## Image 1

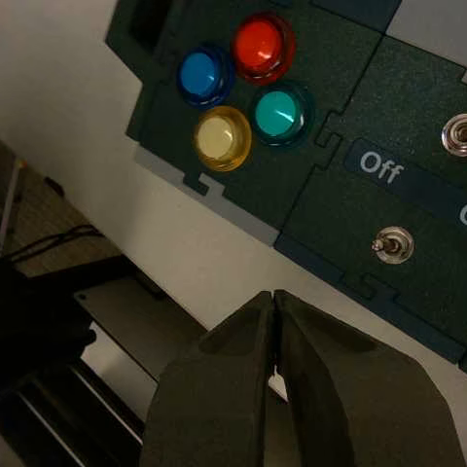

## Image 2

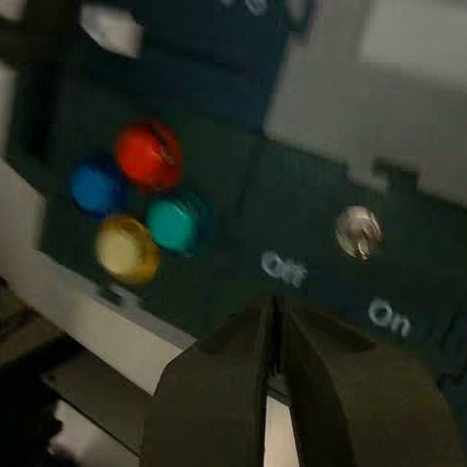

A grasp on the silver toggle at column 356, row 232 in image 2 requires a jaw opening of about 1.8 centimetres.
